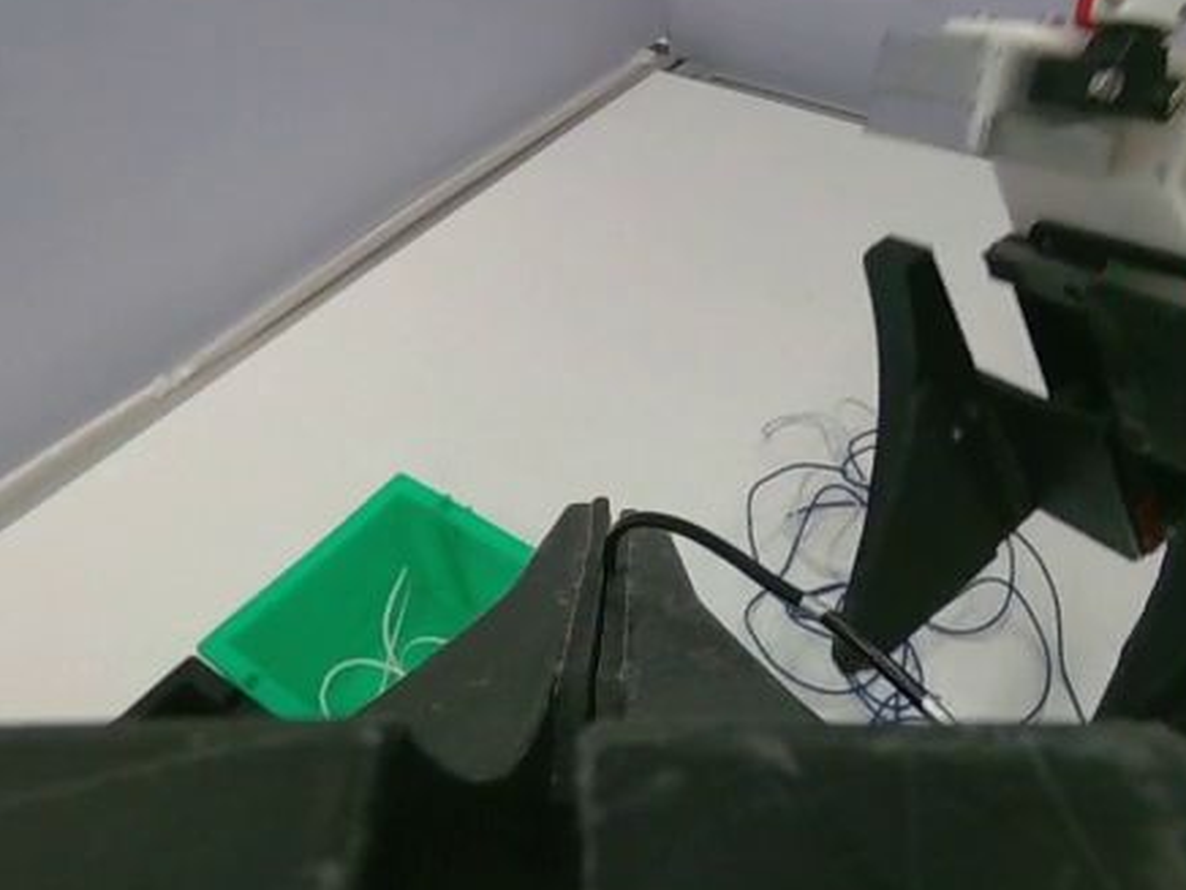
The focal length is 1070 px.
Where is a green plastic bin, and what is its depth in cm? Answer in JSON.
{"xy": [314, 619], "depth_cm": 47.3}
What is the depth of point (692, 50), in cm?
99.8
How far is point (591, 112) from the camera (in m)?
0.911
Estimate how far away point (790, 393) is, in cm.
62.9
